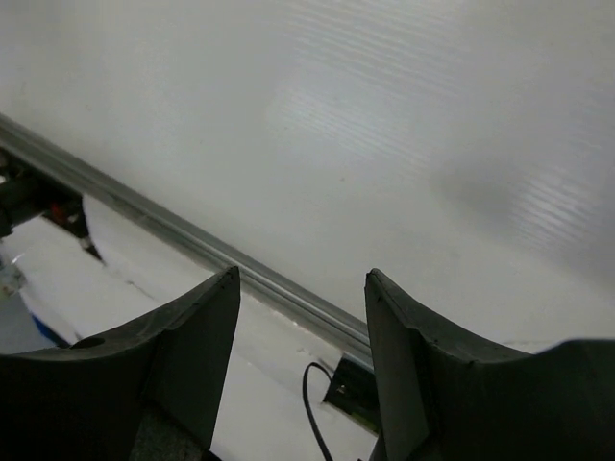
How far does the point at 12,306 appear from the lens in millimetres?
2462

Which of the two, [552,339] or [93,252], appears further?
[93,252]

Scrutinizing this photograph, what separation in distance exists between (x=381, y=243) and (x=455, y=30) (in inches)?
6.24

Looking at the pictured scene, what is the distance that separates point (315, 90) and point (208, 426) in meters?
0.22

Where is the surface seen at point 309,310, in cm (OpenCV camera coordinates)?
(-0.7, 8.8, 39.9)

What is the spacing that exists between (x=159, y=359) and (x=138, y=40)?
33.5 centimetres

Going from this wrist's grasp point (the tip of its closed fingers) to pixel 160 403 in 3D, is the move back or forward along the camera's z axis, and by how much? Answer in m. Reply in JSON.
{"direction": "back", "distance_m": 0.073}

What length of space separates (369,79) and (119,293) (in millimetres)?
571

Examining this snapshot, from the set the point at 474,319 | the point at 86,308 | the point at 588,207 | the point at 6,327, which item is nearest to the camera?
the point at 588,207

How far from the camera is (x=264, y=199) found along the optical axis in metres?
0.35

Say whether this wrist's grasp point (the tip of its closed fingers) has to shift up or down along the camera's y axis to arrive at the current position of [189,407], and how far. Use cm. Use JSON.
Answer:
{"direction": "down", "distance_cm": 2.6}

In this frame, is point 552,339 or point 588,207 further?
point 552,339

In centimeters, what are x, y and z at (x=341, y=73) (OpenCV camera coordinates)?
(1.7, -10.3, 25.0)

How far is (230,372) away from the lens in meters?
0.57

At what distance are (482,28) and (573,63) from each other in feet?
0.16

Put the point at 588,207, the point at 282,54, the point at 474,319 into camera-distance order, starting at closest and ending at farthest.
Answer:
the point at 588,207, the point at 282,54, the point at 474,319

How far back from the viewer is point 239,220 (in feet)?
1.24

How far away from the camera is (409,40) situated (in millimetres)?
219

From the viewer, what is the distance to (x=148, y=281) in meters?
0.55

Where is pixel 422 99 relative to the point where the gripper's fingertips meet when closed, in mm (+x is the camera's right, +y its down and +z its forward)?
(71, -98, 83)

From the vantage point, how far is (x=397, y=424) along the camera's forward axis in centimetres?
9.0

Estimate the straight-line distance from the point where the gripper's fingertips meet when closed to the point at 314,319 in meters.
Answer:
0.27

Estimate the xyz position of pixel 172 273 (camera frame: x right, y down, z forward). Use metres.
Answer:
(-0.189, 0.060, 0.495)

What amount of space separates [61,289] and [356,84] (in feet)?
2.64

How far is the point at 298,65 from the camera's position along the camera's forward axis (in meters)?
0.26

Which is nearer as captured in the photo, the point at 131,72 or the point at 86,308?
the point at 131,72

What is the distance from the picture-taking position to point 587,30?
0.585ft
